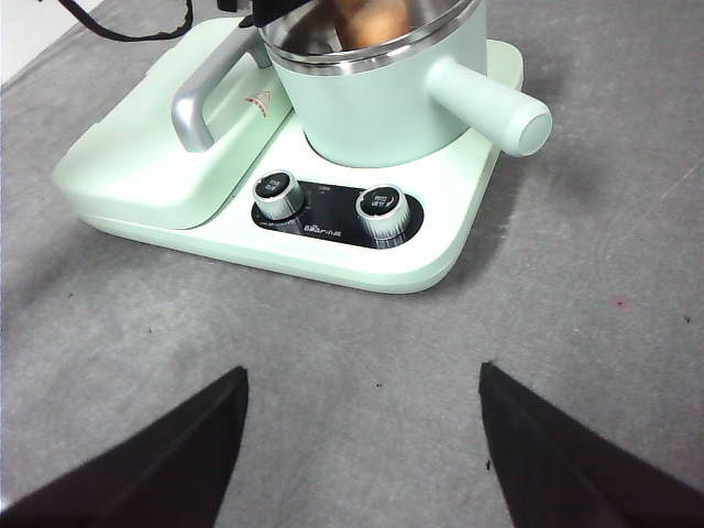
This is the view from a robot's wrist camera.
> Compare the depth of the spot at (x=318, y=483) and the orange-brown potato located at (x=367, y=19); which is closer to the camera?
spot at (x=318, y=483)
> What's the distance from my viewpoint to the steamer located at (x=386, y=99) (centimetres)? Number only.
32.3
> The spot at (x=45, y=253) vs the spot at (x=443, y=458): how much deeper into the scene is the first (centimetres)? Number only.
22.2
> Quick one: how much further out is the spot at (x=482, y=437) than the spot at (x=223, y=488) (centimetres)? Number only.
18.0
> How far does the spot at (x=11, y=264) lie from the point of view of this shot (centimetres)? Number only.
51.3
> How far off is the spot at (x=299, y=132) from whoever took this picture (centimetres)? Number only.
42.4
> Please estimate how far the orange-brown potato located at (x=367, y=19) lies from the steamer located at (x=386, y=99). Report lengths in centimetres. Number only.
6.7
